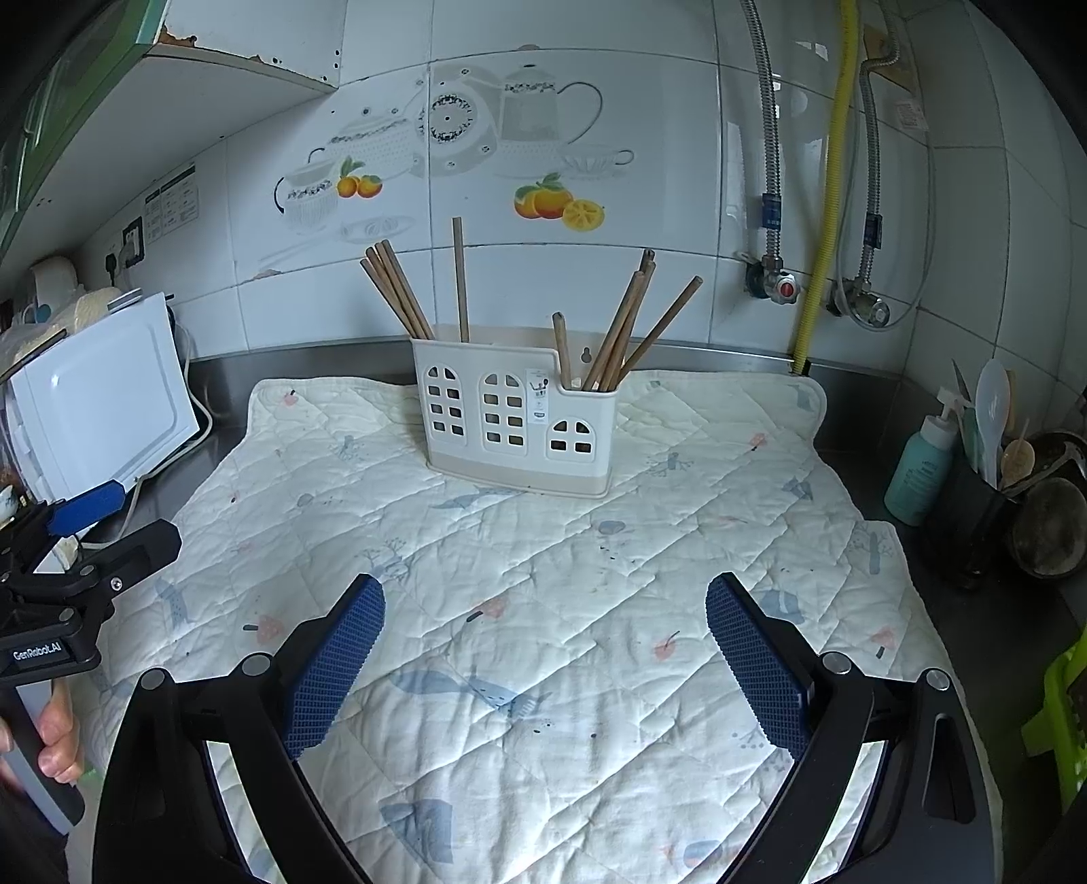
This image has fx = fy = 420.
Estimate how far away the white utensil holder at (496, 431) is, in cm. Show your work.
True span ≈ 15.4 cm
Edges: (504, 486), (517, 329)
Apparent span = √((517 − 504)² + (486 − 329)²) = 158 px
Distance = focal length × true span ÷ apparent span = 420 × 15.4 ÷ 158 = 40.9 cm
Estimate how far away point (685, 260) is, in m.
0.41
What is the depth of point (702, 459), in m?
0.45
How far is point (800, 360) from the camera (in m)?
0.43
